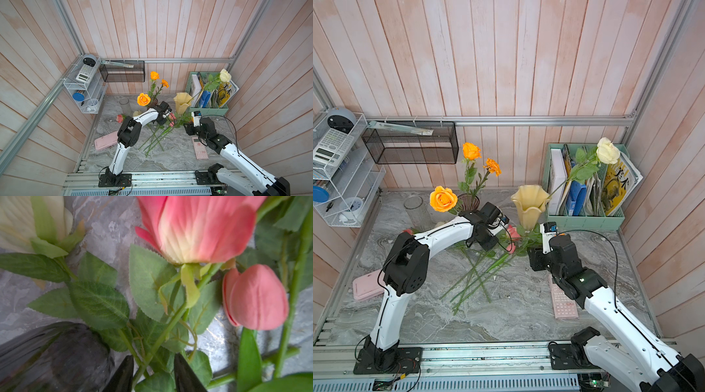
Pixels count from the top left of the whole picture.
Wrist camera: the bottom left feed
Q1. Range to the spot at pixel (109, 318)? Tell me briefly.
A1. Depth: 9.9 centimeters.

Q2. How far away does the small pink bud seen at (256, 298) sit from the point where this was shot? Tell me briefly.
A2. Looks like 6.9 centimeters.

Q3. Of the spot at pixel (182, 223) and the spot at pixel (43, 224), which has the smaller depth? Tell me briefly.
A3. Going with the spot at pixel (182, 223).

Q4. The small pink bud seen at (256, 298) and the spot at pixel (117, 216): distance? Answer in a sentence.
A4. I'd say 13.0 centimeters.

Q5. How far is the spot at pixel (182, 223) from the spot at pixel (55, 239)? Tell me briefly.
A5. Looks like 11.0 centimeters.

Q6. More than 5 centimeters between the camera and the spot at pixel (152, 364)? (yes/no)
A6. Yes

